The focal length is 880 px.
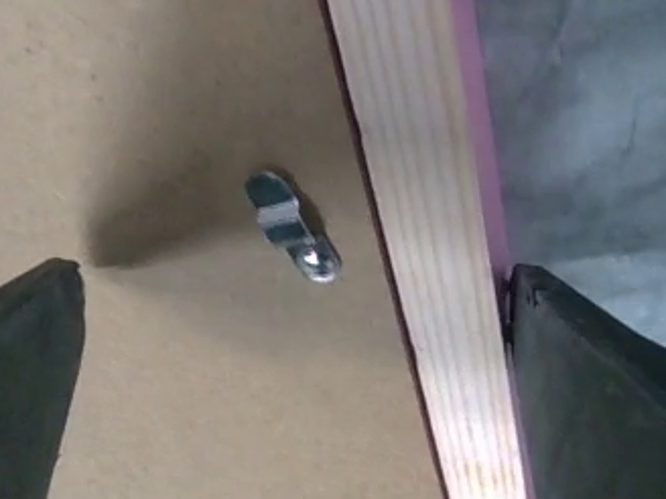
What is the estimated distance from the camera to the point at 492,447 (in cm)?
17.1

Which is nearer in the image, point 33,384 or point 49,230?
point 33,384

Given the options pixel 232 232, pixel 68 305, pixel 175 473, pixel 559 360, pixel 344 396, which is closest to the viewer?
pixel 559 360

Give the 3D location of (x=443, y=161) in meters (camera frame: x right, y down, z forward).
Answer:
(0.016, -0.013, 0.131)

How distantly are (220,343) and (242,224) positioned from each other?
0.115 ft

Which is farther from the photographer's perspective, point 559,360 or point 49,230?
point 49,230

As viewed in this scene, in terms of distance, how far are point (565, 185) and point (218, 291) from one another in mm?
70

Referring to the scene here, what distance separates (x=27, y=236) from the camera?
0.176m

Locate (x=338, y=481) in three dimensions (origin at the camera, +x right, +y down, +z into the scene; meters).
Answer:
(0.001, 0.053, 0.210)

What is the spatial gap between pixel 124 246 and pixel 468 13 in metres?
0.084

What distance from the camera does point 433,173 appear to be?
13.3 centimetres

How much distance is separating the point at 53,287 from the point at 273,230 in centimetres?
4.3

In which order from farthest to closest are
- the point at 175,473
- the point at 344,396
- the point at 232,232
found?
the point at 175,473 → the point at 344,396 → the point at 232,232

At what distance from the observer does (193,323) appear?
0.601 ft

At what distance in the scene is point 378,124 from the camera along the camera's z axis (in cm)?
12.9

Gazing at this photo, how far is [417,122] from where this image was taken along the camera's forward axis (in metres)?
0.127

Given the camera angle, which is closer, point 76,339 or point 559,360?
point 559,360

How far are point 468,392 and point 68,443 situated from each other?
4.40 inches

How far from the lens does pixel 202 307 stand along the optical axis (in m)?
0.179

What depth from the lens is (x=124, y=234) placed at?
17.0cm

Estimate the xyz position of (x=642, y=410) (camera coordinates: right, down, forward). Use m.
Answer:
(0.030, 0.016, 0.088)

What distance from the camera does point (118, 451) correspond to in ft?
0.728

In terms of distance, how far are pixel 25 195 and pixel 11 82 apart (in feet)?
0.085
